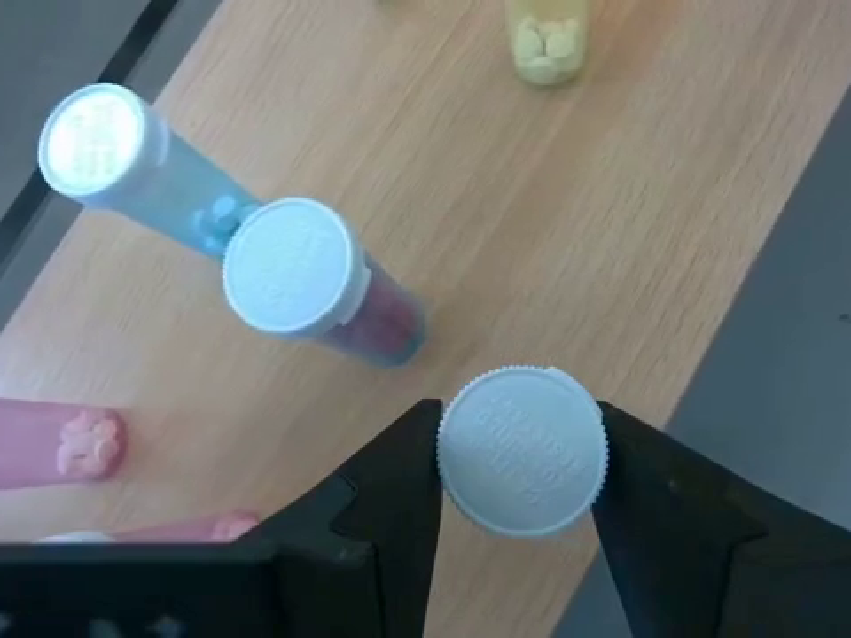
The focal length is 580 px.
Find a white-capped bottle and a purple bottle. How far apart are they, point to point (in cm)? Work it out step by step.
White-capped bottle: pixel (522, 449), depth ≈ 8.9 cm
Purple bottle: pixel (316, 280), depth ≈ 10.5 cm
Offset across the image ≈ 4.5 cm
Depth offset = 10.5 − 8.9 = 1.6 cm
Straight-line distance = √(offset across the image² + depth offset²) = √(4.5² + 1.6²) = 4.8 cm
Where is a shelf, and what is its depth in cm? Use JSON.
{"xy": [635, 231], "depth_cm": 15.8}
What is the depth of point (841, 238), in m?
0.19
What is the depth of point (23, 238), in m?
1.25
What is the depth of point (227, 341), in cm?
17.3
